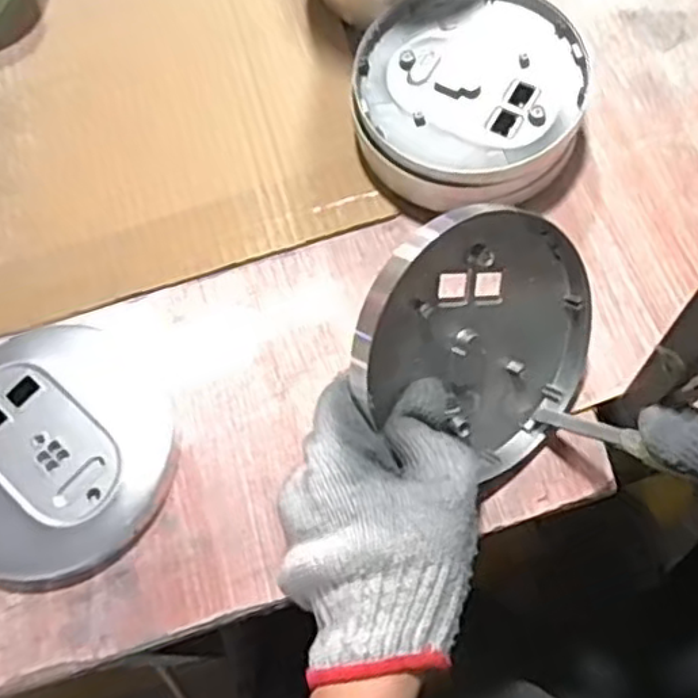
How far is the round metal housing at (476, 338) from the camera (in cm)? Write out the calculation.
Edges: (509, 207), (381, 426)
True size ~ 12.6 cm
Size in the image = sqrt((509 - 381)**2 + (426 - 207)**2) = 254 px
Focal length ~ 790 px
Depth = focal length * true size / size in the image = 790 * 12.6 / 254 = 39.2 cm
